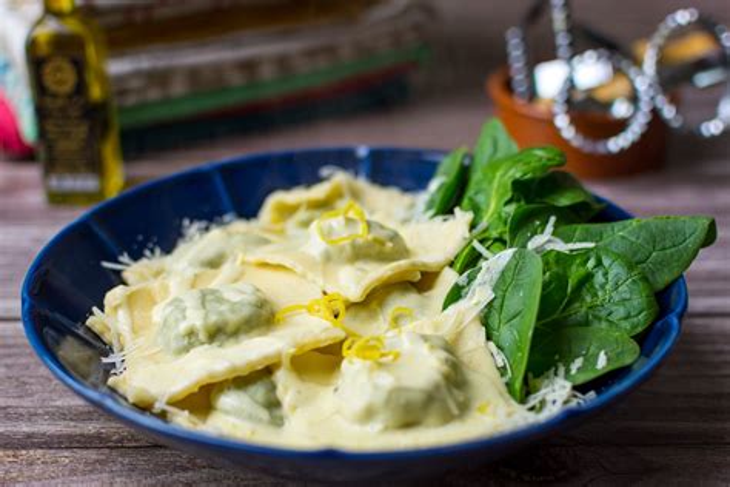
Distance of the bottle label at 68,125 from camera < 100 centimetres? Yep.
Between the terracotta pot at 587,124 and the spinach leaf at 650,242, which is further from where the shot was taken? Probably the terracotta pot.
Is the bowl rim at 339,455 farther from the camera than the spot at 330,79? Nope.
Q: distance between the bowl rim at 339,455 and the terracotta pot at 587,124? It's about 34.9 centimetres.
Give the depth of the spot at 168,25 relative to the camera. Roughly 79.4 centimetres from the viewpoint.
